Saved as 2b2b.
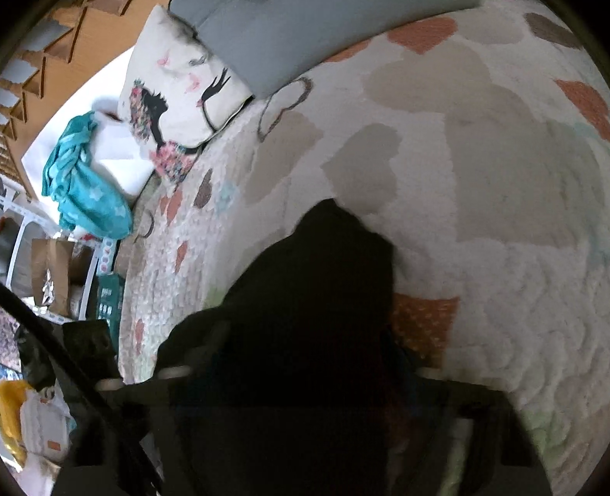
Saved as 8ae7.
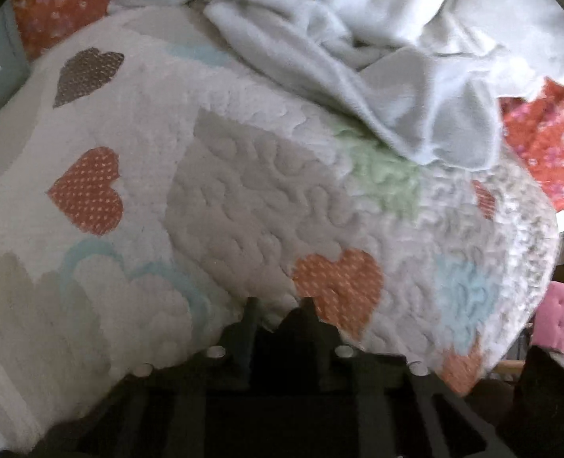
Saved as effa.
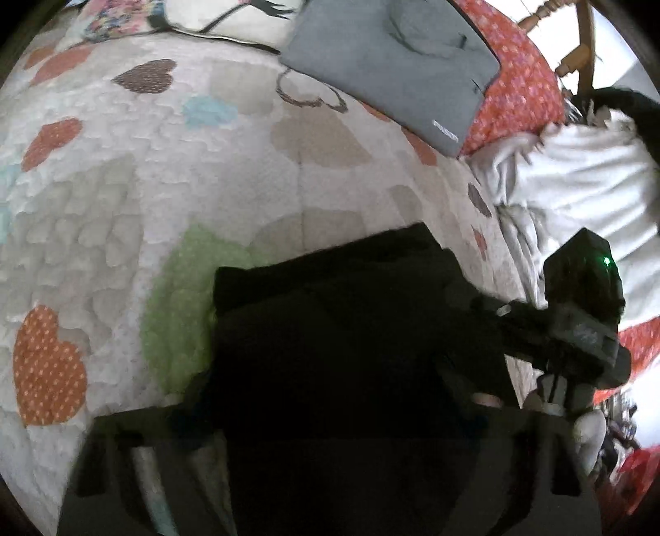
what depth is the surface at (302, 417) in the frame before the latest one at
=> 5.1 centimeters
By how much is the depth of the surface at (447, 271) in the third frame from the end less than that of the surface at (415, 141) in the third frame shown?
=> 25.6 centimeters
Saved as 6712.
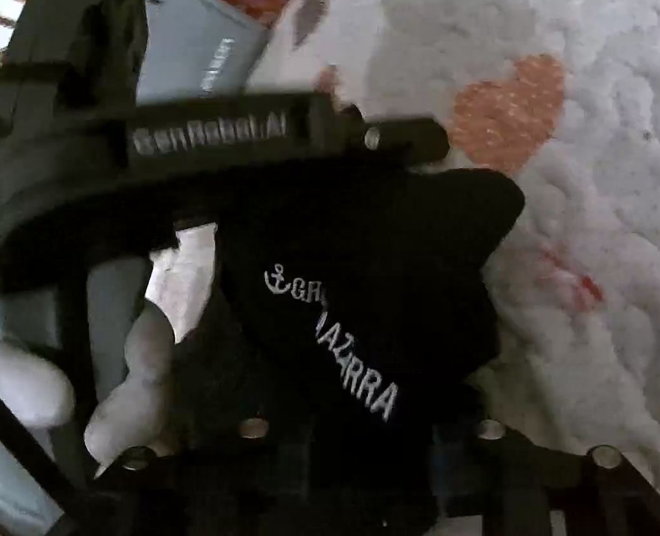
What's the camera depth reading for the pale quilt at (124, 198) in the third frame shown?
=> 10.8 centimeters
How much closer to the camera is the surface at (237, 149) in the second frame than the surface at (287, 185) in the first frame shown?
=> 5.8 centimeters
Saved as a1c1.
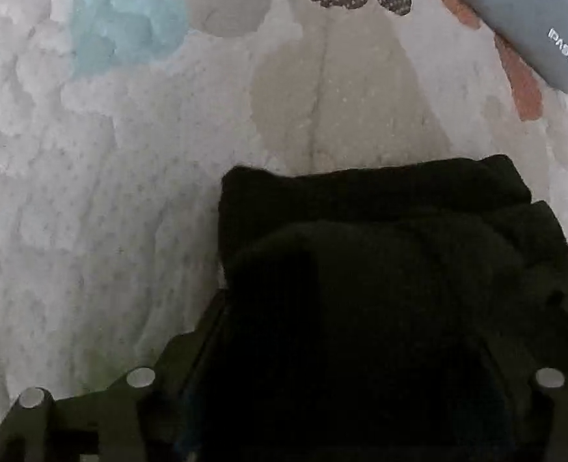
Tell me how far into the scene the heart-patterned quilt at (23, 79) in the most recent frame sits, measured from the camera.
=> 10.7 centimeters
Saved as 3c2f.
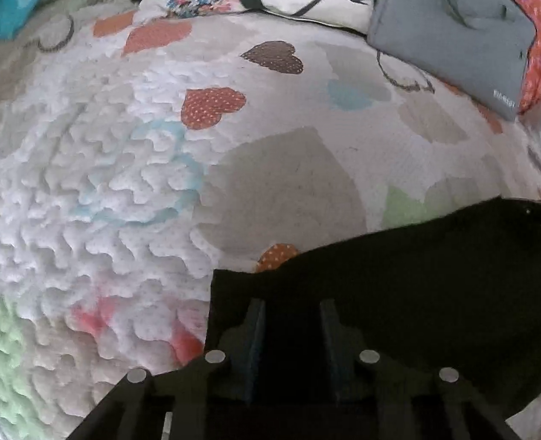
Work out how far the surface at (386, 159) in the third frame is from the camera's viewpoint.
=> 26.6 centimeters
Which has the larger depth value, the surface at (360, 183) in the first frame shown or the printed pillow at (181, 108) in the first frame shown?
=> The printed pillow at (181, 108) in the first frame shown
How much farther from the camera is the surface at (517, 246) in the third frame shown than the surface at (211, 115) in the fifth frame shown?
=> 28.4 centimeters
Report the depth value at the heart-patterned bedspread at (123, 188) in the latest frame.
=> 15.4 centimeters
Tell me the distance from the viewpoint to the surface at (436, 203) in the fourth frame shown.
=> 10.5 centimeters
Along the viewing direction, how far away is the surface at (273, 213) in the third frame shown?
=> 15.7 centimeters
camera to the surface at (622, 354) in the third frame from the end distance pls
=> 6.8 centimeters
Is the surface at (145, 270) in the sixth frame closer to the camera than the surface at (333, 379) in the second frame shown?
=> Nope
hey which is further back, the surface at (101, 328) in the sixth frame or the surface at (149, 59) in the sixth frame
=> The surface at (149, 59) in the sixth frame
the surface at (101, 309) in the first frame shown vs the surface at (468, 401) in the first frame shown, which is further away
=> The surface at (101, 309) in the first frame shown
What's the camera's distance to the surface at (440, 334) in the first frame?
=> 9.0 centimeters
